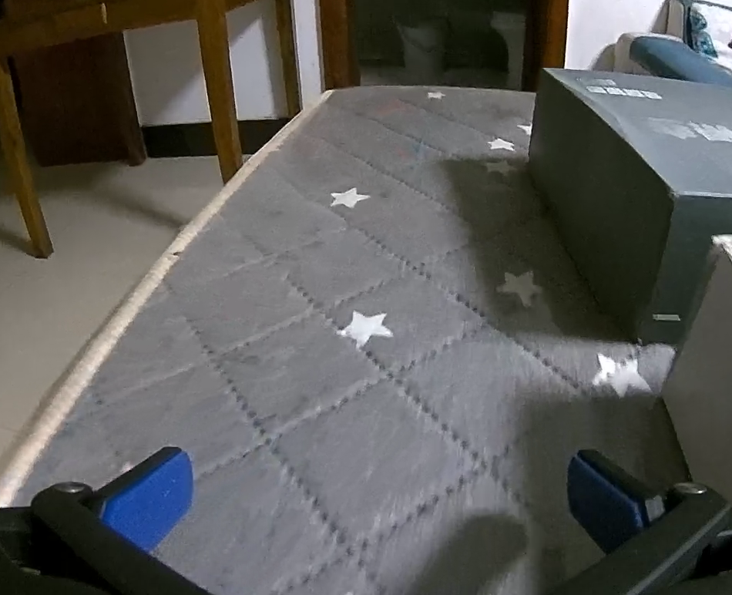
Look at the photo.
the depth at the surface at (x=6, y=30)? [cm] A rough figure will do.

123 centimetres

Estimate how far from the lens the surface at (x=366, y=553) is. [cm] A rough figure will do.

16 centimetres

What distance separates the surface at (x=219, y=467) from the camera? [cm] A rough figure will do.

19 centimetres

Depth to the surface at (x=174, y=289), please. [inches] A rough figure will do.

11 inches

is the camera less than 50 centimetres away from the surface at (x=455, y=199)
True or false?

true

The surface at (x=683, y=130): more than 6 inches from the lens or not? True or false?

true

